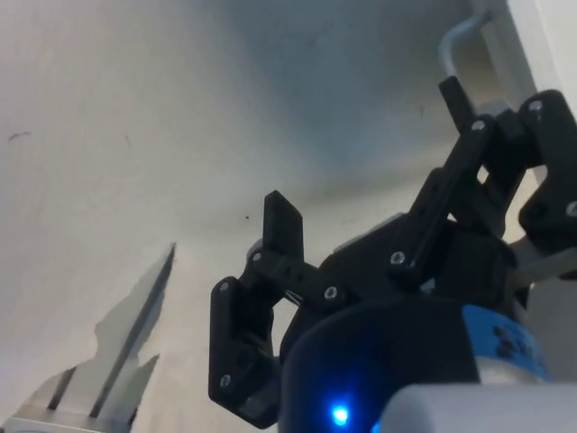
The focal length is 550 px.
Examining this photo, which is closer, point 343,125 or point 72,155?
point 72,155

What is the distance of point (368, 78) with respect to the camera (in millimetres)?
492

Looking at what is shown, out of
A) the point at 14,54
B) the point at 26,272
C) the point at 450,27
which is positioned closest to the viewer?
the point at 14,54

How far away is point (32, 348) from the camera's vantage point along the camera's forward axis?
490 mm

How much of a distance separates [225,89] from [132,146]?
0.09 meters

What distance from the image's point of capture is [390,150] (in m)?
0.53

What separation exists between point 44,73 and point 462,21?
1.170 feet

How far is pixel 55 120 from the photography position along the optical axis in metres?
0.43

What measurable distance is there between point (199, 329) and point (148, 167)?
171 millimetres

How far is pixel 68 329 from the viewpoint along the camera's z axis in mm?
494

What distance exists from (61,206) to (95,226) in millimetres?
31

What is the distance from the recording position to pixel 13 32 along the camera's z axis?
395 millimetres

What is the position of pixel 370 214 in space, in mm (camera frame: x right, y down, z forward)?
(81, -12, 548)

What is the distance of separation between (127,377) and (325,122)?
1.007 ft

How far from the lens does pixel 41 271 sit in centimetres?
46.7

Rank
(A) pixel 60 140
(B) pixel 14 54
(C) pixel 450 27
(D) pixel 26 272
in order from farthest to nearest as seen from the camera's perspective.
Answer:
(C) pixel 450 27, (D) pixel 26 272, (A) pixel 60 140, (B) pixel 14 54

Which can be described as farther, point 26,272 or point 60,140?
point 26,272

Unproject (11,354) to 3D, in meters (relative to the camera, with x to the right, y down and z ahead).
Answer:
(-0.245, 0.113, 0.486)

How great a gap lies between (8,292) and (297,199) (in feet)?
0.86

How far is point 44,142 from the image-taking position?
43.0 centimetres

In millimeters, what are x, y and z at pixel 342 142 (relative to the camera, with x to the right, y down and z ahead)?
(48, -78, 507)

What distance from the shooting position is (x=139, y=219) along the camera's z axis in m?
0.48
